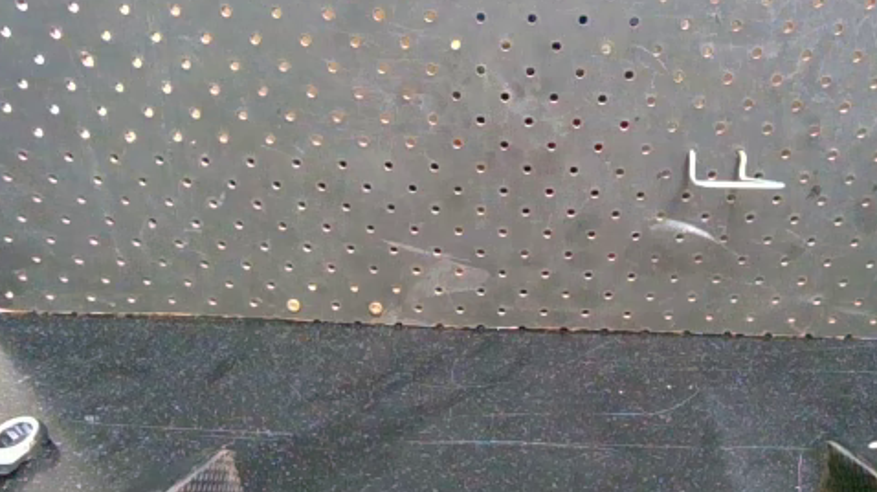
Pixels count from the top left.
The lateral shift required before the jaws line up with the wrench is 25.3 cm to the left.
Projected onto the approach axis, the distance from the fingertips to the pegboard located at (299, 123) comes to 24.6 cm.
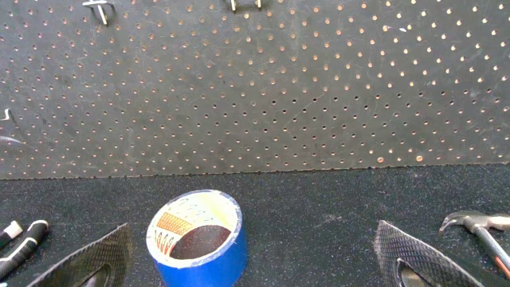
The lateral shift required before the jaws line up with the tape roll is 6.3 cm to the left.
Projected onto the approach axis, the distance from the fingertips to the tape roll comes to 11.9 cm.
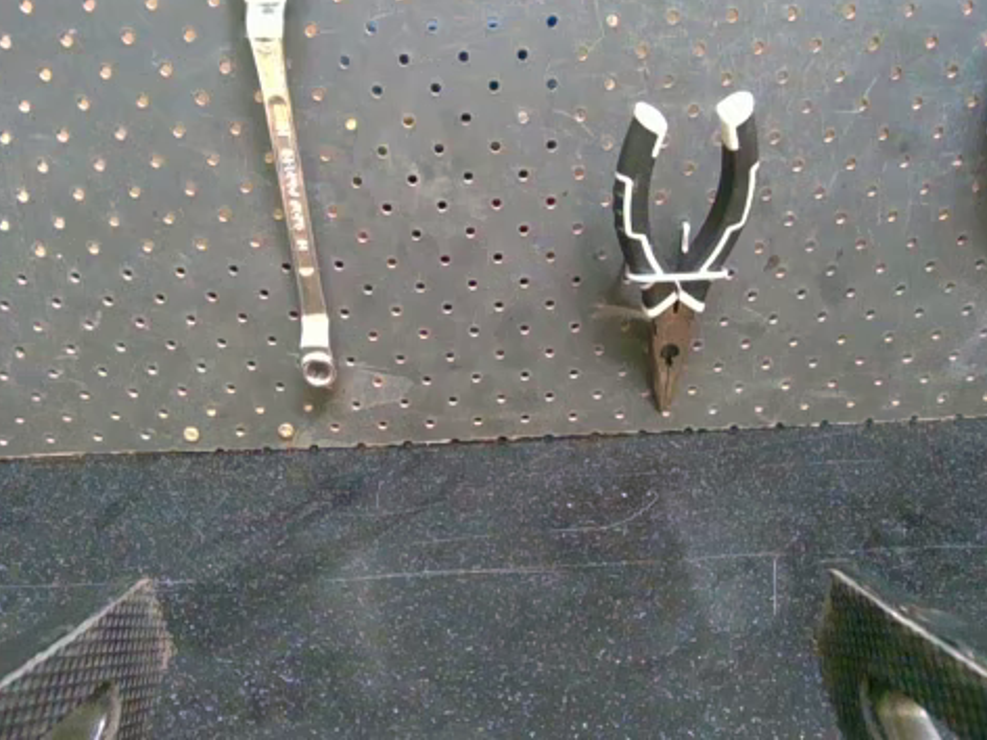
The lateral shift required before the jaws line up with the pliers is 7.8 cm to the right.
Projected onto the approach axis, the distance from the fingertips to the pegboard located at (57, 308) comes to 23.0 cm.
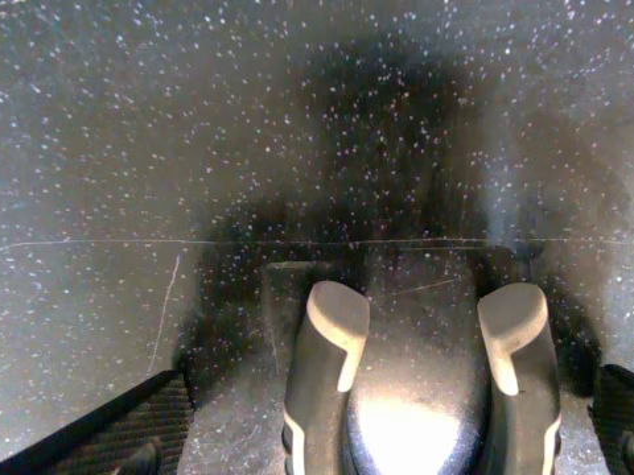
The lateral shift required before the jaws line up with the bright glare located at (408, 433) is 0.6 cm to the right.
